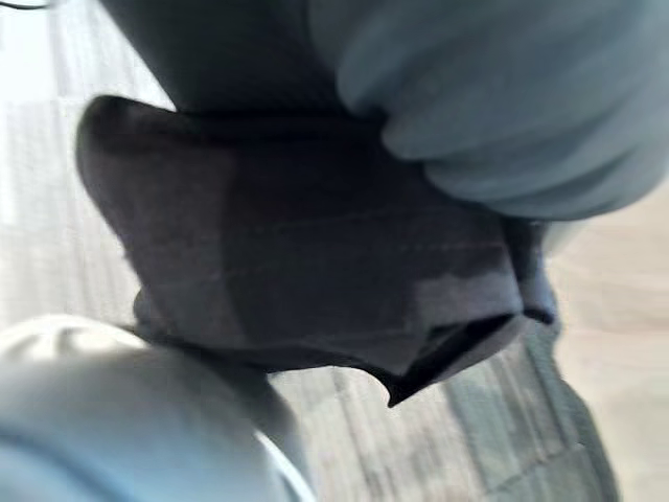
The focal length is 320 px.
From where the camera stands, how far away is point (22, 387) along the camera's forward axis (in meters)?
0.117

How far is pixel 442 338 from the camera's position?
86 millimetres

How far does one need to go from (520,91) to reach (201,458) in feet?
0.475

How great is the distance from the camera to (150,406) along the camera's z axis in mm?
119

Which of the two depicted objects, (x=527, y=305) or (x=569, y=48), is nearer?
(x=569, y=48)

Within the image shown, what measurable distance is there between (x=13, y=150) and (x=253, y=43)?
697 millimetres

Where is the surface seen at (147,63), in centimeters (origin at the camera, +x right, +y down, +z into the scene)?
(-4.7, -4.8, 7.6)

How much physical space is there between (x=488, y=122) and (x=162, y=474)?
14.3 centimetres

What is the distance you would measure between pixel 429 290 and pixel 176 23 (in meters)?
0.083

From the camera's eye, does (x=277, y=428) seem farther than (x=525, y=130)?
Yes

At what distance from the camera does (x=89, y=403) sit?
0.115 m

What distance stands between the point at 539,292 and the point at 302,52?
0.283 feet

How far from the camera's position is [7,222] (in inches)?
19.18

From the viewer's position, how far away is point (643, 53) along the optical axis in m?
0.051

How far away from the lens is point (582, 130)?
0.060 metres

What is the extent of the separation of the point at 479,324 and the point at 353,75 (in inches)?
2.63

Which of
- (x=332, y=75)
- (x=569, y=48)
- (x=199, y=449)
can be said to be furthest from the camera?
(x=199, y=449)

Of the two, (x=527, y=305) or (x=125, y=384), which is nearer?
(x=527, y=305)

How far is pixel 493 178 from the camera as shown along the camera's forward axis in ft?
0.234

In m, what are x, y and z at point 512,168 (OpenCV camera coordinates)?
(0.036, -0.020, 0.068)

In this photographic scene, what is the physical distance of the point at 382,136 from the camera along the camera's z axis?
75 mm

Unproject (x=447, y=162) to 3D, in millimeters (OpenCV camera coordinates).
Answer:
(24, -23, 74)

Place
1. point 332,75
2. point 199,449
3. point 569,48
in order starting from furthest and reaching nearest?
1. point 199,449
2. point 332,75
3. point 569,48
